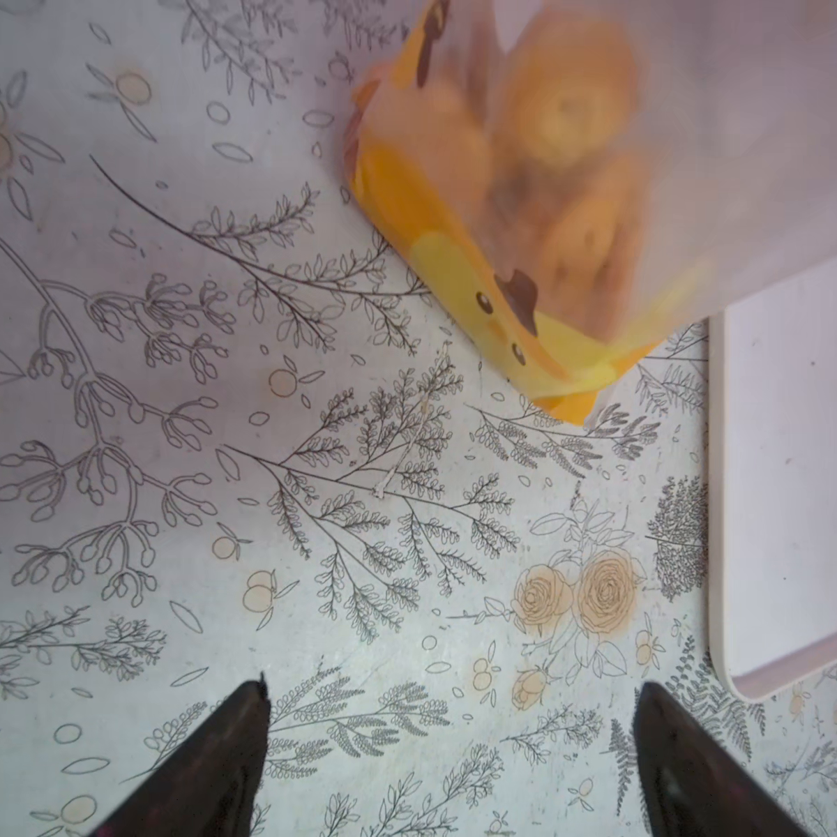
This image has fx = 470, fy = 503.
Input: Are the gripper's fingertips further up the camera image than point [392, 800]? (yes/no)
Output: Yes.
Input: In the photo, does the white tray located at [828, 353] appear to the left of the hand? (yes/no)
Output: no
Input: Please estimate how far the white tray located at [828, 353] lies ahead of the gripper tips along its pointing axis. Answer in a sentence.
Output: Along where the gripper points, the separation between its tips and the white tray located at [828, 353] is 22.6 centimeters.
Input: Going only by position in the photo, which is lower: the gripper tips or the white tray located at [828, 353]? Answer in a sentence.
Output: In the photo, the gripper tips appear lower than the white tray located at [828, 353].
